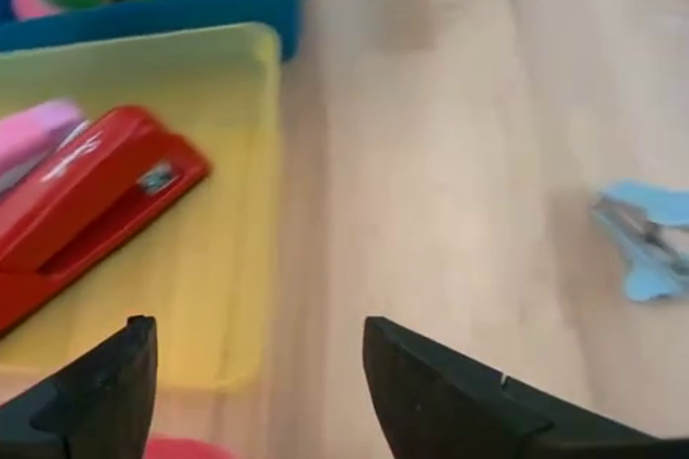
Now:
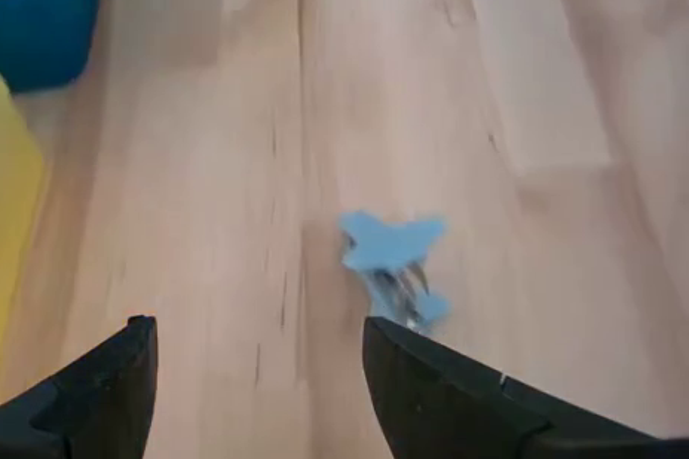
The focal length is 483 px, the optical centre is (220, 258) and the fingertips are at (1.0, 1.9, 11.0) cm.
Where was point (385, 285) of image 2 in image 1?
[648, 247]
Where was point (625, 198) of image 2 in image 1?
out of view
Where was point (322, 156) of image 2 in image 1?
[558, 132]
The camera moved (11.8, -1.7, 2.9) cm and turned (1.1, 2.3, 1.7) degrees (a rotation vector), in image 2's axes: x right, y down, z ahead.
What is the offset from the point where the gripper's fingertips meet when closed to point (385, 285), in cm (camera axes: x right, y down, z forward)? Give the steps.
Same point in image 1: (648, 247)
Lens distortion: small
Corrected for the turn = (648, 247) rotated by (-1.1, -2.3, -1.7) degrees = (614, 245)
Shift in x = 614 − 385 = 229 px
Pixels from centre = 614 − 220 = 394 px
Depth = (focal length × move right − pixels from centre × move ahead) / shift = (483 × 11.8 − 394 × 2.9) / 229 = (5699.4 − 1142.6) / 229 = 4556.8 / 229 = 19.9 cm
Right of the camera = (x − centre x) × depth / focal length = (385 − 220) × 19.9 / 483 = 6.8 cm
Down from the camera = (y − centre y) × depth / focal length = (285 − 258) × 19.9 / 483 = 1.1 cm
Offset = (right, down, depth) − fingertips = (6.8, 1.1, 19.9) − (1.0, 1.9, 11.0) = (5.8, -0.8, 8.9) cm
Between the fingers? no
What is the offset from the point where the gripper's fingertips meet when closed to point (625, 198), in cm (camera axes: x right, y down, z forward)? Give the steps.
Same point in image 1: out of view, so can't triangulate
Depth by eye ≈ 19.7 cm
Right of the camera ≈ 16.8 cm
Down from the camera ≈ -2.5 cm
Offset = (right, down, depth) − fingertips = (16.8, -2.5, 19.7) − (1.0, 1.9, 11.0) = (15.8, -4.4, 8.7) cm
Between the fingers? no
